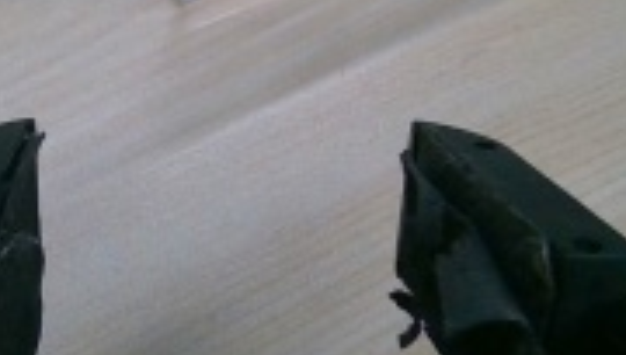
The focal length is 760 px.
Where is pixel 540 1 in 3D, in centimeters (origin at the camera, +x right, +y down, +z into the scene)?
(5.7, -4.5, 20.6)

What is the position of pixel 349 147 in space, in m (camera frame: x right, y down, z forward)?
(0.007, -0.007, 0.172)

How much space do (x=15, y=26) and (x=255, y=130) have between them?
2.40 inches

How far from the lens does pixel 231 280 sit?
5.94 inches

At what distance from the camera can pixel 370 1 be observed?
19.4 centimetres

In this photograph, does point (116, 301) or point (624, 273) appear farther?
point (116, 301)

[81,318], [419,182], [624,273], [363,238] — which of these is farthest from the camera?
[363,238]

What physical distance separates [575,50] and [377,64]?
0.05m

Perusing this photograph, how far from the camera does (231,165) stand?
0.534ft

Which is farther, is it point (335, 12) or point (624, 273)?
point (335, 12)

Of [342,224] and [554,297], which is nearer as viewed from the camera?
[554,297]

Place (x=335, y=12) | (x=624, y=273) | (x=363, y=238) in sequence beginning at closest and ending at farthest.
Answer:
1. (x=624, y=273)
2. (x=363, y=238)
3. (x=335, y=12)

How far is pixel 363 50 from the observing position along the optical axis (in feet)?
0.61

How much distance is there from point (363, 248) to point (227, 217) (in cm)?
2.9

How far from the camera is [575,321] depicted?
0.08 meters

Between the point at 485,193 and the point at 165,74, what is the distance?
100 millimetres

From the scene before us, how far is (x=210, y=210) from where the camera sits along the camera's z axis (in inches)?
6.16

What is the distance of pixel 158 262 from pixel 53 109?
0.04m

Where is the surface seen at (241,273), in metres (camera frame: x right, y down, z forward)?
(-0.015, 0.019, 0.152)

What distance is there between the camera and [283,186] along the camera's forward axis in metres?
0.16

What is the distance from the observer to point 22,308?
0.08 meters

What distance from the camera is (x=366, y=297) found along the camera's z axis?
0.16 meters
